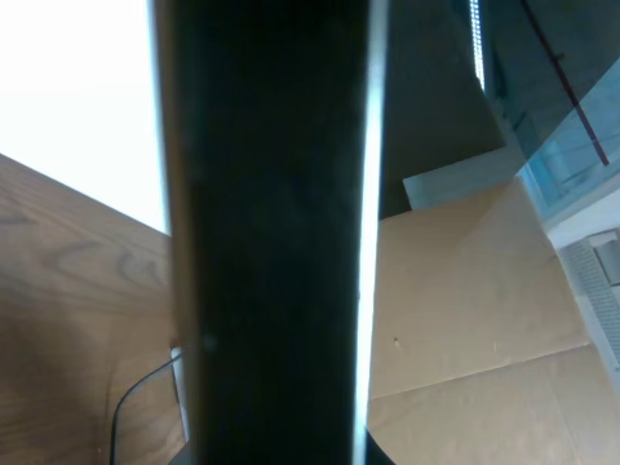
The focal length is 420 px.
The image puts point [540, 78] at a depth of 133.8 inches.
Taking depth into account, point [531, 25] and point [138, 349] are 157.5 inches apart.
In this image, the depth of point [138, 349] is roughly 22.8 inches.
